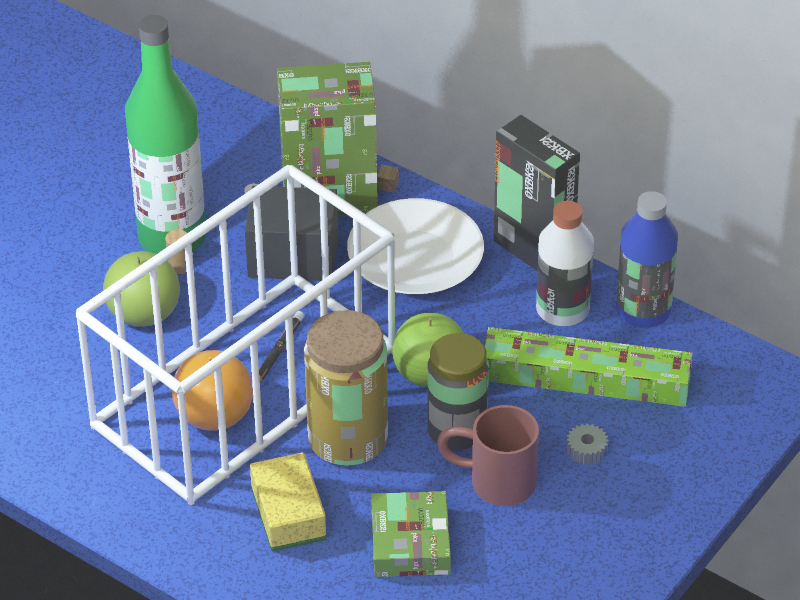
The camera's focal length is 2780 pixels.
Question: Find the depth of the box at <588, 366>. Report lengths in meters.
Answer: 2.89

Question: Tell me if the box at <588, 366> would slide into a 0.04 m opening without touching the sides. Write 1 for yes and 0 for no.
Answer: 0

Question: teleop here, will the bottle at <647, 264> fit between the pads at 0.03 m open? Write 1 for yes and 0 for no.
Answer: 0

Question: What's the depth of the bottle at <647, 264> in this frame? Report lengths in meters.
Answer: 2.91

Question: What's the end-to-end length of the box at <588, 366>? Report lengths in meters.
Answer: 0.21

